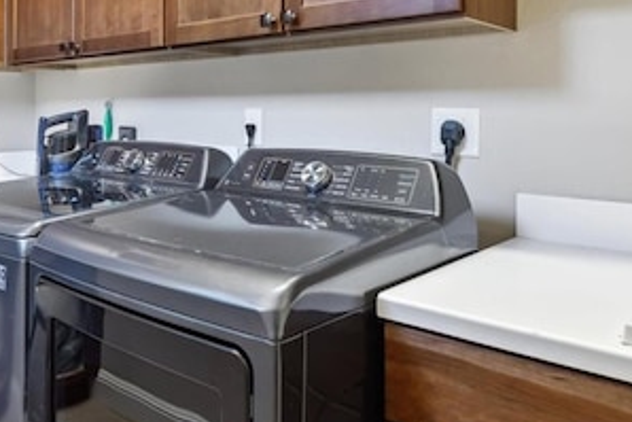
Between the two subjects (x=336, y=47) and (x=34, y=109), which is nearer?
(x=336, y=47)

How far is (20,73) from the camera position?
2680mm

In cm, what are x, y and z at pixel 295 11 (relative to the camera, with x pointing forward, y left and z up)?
(140, 5, 48)

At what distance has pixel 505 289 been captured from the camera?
41.9 inches

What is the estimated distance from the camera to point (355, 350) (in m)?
1.01

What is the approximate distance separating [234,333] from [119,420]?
0.37 metres

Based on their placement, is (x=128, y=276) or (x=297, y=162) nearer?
(x=128, y=276)

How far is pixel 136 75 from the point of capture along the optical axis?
7.47 feet

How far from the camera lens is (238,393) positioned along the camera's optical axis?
914 millimetres

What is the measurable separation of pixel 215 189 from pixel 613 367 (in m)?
1.06

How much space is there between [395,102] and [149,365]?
0.96m

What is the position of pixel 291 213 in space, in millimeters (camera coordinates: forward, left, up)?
(1343, 60, 1)

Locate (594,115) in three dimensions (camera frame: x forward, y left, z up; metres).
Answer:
(1.38, -0.60, 0.22)

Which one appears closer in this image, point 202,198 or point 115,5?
point 202,198

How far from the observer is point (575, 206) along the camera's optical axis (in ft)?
4.59

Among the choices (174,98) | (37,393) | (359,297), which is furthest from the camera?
(174,98)

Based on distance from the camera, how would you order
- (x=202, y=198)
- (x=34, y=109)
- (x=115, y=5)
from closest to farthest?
(x=202, y=198)
(x=115, y=5)
(x=34, y=109)

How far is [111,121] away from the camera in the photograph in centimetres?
235

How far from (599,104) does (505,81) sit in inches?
8.2

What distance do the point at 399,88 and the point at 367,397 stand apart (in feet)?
2.88

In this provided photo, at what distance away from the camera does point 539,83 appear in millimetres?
1440

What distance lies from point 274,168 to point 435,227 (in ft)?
1.59

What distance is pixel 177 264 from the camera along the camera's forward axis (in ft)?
3.20
